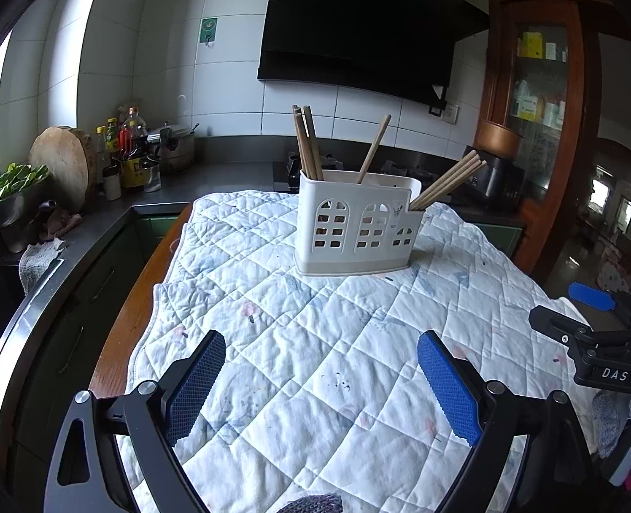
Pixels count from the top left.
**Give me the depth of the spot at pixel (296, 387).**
229 mm from the camera.

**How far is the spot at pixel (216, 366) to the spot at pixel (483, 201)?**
roughly 1181 mm

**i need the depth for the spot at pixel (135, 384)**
I'd say 197 mm.

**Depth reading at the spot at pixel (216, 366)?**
Maybe 99 mm.

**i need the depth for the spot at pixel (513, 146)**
Somewhere near 810 mm.

